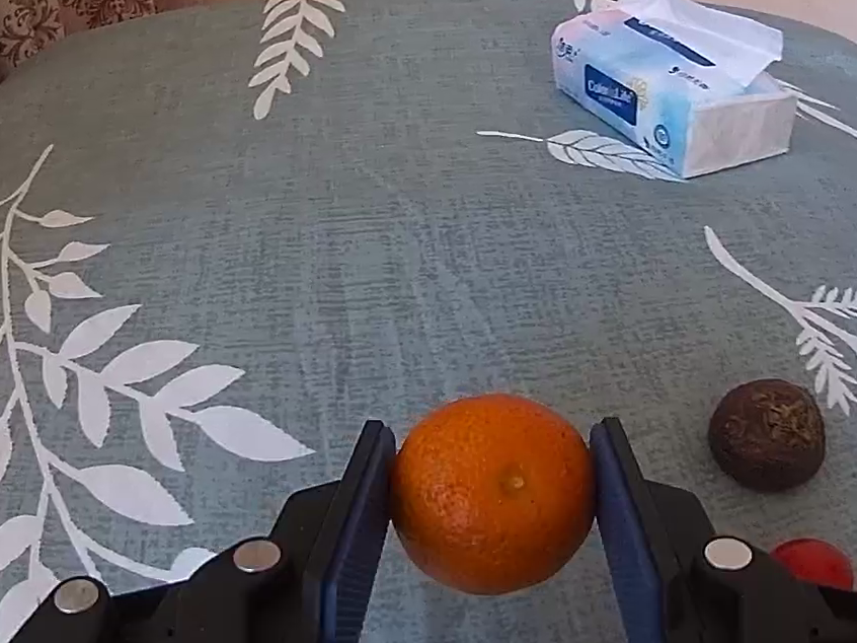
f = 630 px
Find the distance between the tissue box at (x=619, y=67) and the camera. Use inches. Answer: Looks like 12.8 inches.
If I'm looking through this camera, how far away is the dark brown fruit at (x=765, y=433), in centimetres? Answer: The dark brown fruit at (x=765, y=433) sits about 17.4 centimetres away.
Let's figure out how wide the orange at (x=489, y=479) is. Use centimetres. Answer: Just about 3.7 centimetres.
